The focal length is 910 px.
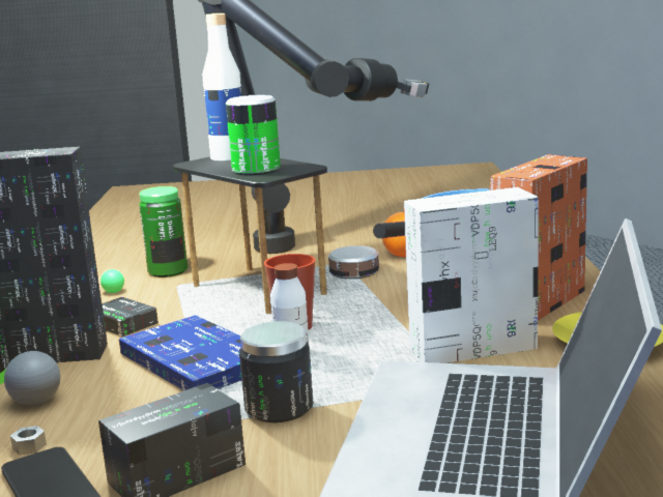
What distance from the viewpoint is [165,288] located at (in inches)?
60.06

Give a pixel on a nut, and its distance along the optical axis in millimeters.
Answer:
[28, 440], 996 millimeters

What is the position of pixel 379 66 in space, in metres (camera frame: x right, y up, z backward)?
(0.085, 0.320, -1.603)

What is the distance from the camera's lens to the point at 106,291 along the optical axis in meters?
1.51

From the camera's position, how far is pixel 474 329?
1.16 metres

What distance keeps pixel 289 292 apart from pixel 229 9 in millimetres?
596

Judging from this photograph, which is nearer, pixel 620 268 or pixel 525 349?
pixel 620 268

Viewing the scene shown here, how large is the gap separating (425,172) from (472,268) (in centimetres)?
116.6

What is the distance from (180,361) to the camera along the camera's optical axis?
1.16m

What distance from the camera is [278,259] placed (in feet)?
4.32

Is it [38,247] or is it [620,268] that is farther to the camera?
[38,247]

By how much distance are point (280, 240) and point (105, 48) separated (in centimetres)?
106.0

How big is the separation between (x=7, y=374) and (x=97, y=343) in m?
0.16

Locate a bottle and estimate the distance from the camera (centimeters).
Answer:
(219,86), 145.2 centimeters

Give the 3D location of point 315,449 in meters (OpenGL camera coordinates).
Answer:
(-0.017, -0.216, -0.972)

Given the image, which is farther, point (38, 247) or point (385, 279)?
point (385, 279)

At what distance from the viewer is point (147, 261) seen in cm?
158.5

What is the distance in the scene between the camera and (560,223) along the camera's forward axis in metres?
1.30

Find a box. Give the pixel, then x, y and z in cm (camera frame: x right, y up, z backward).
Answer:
(472, 274), at (17.7, -3.3, -114.0)

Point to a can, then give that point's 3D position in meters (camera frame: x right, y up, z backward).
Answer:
[253,135], at (-0.115, 0.167, -1.334)

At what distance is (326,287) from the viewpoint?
148.0cm
